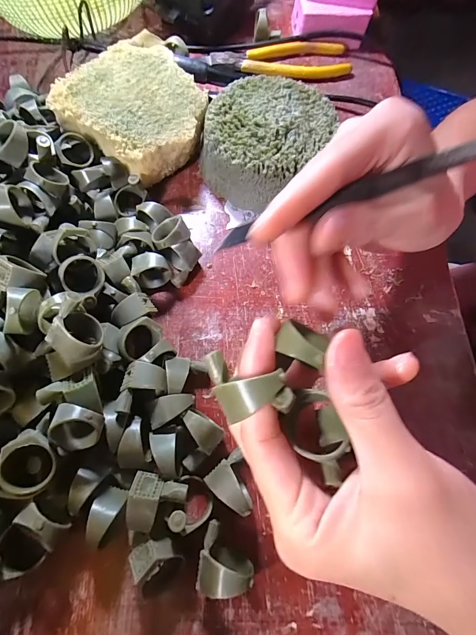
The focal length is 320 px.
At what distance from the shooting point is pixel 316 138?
0.230 metres

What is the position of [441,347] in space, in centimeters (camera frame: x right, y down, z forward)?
(13.7, 1.9, 22.7)

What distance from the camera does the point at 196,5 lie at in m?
0.283

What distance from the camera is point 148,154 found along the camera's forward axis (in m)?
0.219

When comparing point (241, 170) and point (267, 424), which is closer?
point (267, 424)

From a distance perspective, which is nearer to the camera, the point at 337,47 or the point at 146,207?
the point at 146,207

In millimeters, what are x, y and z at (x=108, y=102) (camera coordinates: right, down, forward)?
(-98, -161, 228)

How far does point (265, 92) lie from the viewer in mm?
237

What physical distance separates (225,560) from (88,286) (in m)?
0.169

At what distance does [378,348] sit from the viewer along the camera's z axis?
225 mm

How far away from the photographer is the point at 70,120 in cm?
23.2

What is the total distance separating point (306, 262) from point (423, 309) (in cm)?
14.5

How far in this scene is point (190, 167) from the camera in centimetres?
26.6

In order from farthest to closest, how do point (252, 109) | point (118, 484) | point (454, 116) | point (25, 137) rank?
point (454, 116) → point (252, 109) → point (25, 137) → point (118, 484)

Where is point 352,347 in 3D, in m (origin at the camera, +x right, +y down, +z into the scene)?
(0.040, 0.010, 0.116)

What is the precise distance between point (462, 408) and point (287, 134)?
219 mm

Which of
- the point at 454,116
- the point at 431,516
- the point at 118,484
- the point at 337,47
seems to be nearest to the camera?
the point at 431,516

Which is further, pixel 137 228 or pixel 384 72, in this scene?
pixel 384 72

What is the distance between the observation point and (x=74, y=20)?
26.5cm

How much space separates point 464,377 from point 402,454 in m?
0.148

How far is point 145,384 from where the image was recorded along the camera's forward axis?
179 millimetres

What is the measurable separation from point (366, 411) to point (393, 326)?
0.137 m

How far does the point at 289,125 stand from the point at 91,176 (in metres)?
0.146
